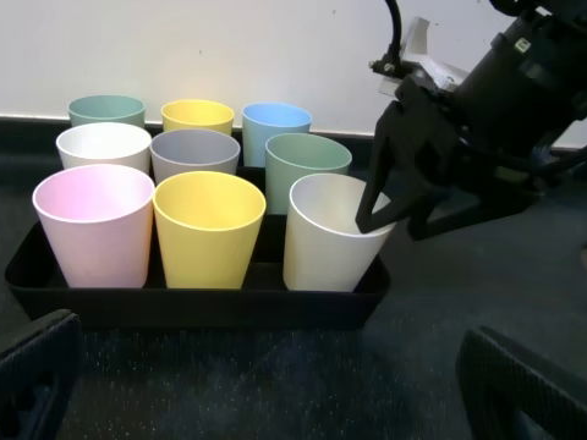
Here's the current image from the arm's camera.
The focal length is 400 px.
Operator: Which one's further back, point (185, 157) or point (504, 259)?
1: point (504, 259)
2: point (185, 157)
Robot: 1
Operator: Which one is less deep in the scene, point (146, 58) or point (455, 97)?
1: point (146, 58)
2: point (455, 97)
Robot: 2
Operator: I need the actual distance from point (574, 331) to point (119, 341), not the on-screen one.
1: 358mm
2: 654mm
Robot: 1
